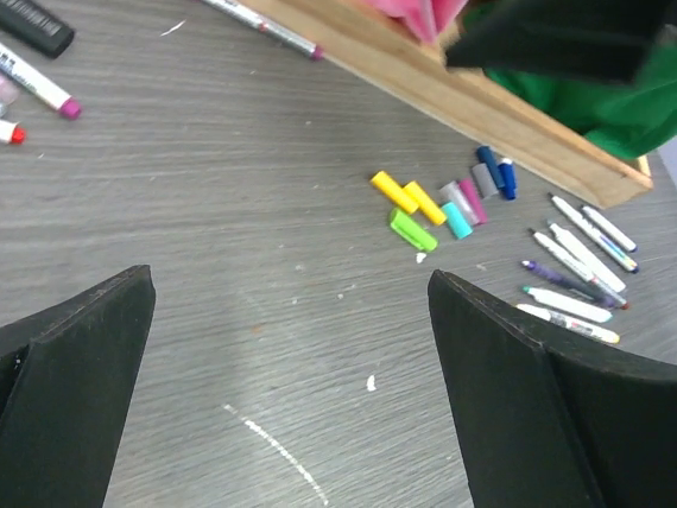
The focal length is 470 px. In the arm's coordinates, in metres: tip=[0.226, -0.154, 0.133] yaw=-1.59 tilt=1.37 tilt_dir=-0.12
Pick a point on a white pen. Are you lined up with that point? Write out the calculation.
White pen: at (562, 204)
Where the gripper would land if it went straight down: (184, 346)
Gap right in the image ≈ 0.357 m
Gap up in the image ≈ 0.175 m
Image right, in the arm's axes = (cos(yaw), sin(yaw)) = (cos(-1.59), sin(-1.59)) = (-0.019, -1.000)
Image up, in the arm's axes = (-sin(yaw), cos(yaw)) = (1.000, -0.019)
Move = gap right × image right + gap up × image up = 0.357 × (-0.019, -1.000) + 0.175 × (1.000, -0.019) = (0.168, -0.360) m
Goal = tip + move = (0.226, -0.154) + (0.168, -0.360) = (0.394, -0.514) m
Length of the move = √(0.168² + (-0.360)²) = 0.397 m
Lined up (within 0.02 m)? 0.397 ≥ 0.02, so no
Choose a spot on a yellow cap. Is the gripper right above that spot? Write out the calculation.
Yellow cap: at (413, 190)
Where the gripper would land if it went straight down: (184, 346)
Gap right in the image ≈ 0.158 m
Gap up in the image ≈ 0.133 m
Image right, in the arm's axes = (cos(yaw), sin(yaw)) = (cos(-1.59), sin(-1.59)) = (-0.019, -1.000)
Image up, in the arm's axes = (-sin(yaw), cos(yaw)) = (1.000, -0.019)
Move = gap right × image right + gap up × image up = 0.158 × (-0.019, -1.000) + 0.133 × (1.000, -0.019) = (0.130, -0.161) m
Goal = tip + move = (0.226, -0.154) + (0.130, -0.161) = (0.356, -0.315) m
Length of the move = √(0.130² + (-0.161)²) = 0.207 m
Lined up (within 0.02 m)? 0.207 ≥ 0.02, so no
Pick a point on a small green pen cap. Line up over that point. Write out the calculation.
Small green pen cap: at (404, 226)
Where the gripper would land if it went straight down: (184, 346)
Gap right in the image ≈ 0.148 m
Gap up in the image ≈ 0.101 m
Image right, in the arm's axes = (cos(yaw), sin(yaw)) = (cos(-1.59), sin(-1.59)) = (-0.019, -1.000)
Image up, in the arm's axes = (-sin(yaw), cos(yaw)) = (1.000, -0.019)
Move = gap right × image right + gap up × image up = 0.148 × (-0.019, -1.000) + 0.101 × (1.000, -0.019) = (0.098, -0.150) m
Goal = tip + move = (0.226, -0.154) + (0.098, -0.150) = (0.324, -0.304) m
Length of the move = √(0.098² + (-0.150)²) = 0.179 m
Already lined up (within 0.02 m)? 0.179 ≥ 0.02, so no
